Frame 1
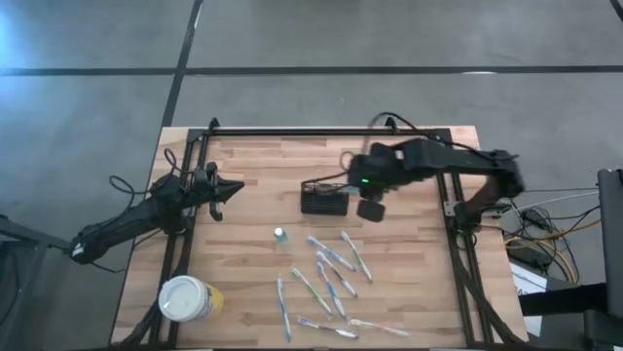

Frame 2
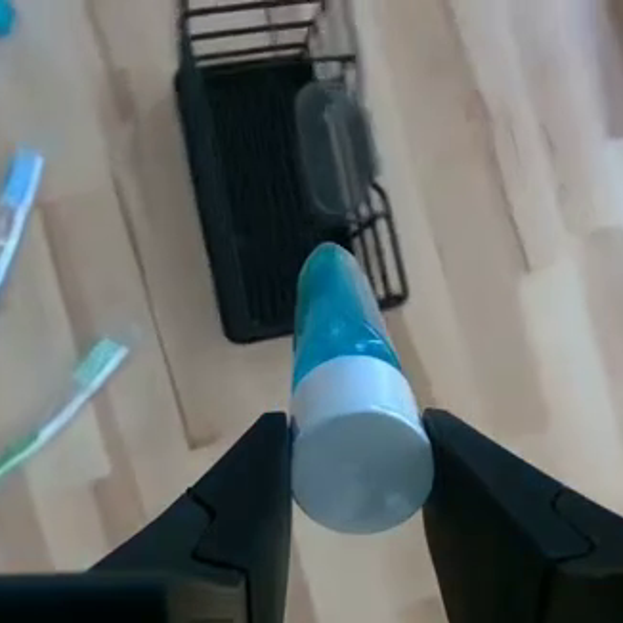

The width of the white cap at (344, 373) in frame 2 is 2.0 centimetres.
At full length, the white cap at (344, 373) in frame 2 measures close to 2.8 centimetres.
